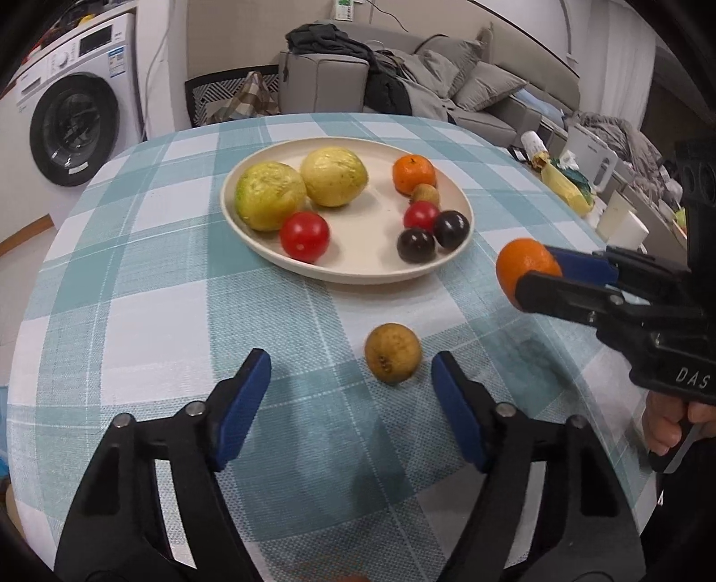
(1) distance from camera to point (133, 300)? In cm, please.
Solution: roughly 13.9 cm
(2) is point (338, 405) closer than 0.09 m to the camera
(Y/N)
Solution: N
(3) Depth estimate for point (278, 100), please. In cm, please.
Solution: roughly 122.9 cm
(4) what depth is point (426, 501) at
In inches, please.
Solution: roughly 3.6 in
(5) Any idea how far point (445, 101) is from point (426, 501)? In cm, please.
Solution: roughly 132.2 cm
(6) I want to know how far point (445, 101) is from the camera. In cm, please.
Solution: roughly 98.2 cm
